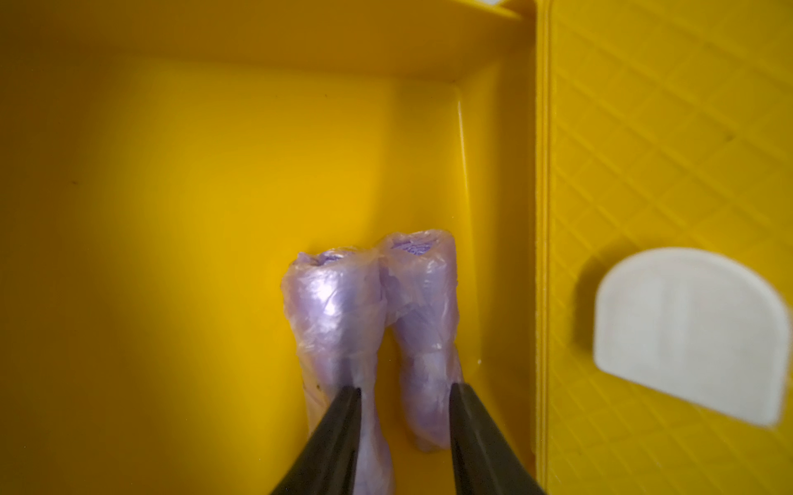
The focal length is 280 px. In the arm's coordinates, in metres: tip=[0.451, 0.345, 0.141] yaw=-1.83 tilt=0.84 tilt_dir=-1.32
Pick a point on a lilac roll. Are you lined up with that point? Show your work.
Lilac roll: at (416, 256)
Going straight down, the gripper lands at: (379, 389)
Offset right in the image ~ 0.022 m
Offset up in the image ~ 0.044 m
Image right, in the arm's axes = (cos(yaw), sin(yaw)) = (cos(-1.83), sin(-1.83)) = (-0.256, -0.967)
Image up, in the arm's axes = (-sin(yaw), cos(yaw)) = (0.967, -0.256)
Move = offset right * image right + offset up * image up = 0.022 * (-0.256, -0.967) + 0.044 * (0.967, -0.256) = (0.037, -0.033) m
Goal = tip + move = (0.451, 0.345) + (0.037, -0.033) = (0.488, 0.312) m
Length of the move = sqrt(0.037**2 + (-0.033)**2) = 0.050 m
Lined up (within 0.02 m)? 0.050 >= 0.02, so no
